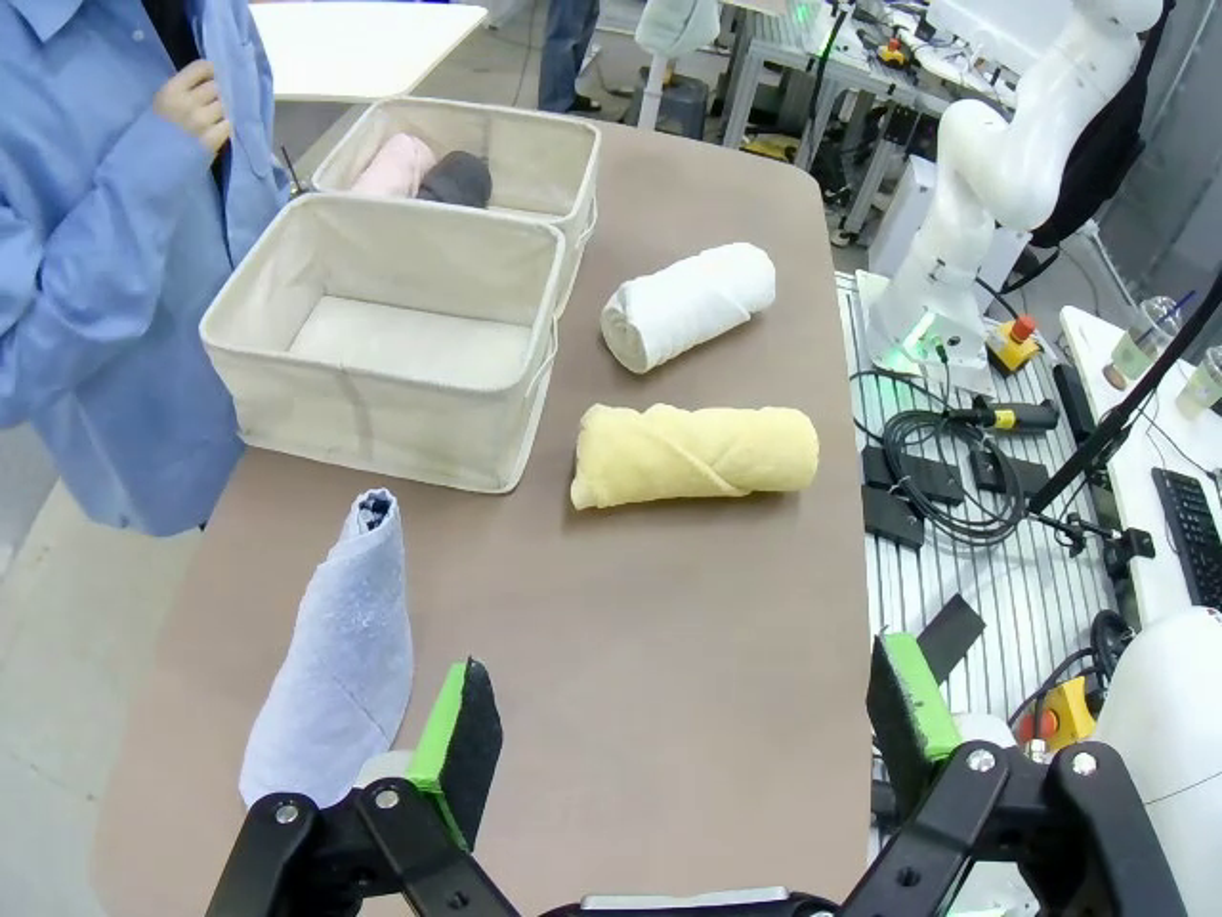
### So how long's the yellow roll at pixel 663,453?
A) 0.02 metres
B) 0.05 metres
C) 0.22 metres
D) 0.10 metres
C)

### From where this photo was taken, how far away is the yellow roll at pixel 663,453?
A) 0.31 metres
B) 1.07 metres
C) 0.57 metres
C)

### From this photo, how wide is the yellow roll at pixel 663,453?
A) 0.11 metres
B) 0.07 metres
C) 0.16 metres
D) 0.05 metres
B)

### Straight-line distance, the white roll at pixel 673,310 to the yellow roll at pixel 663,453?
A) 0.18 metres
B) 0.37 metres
A)

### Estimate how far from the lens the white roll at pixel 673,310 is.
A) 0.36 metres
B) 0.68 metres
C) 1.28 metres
B)

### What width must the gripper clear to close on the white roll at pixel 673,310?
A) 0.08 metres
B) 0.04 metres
A)

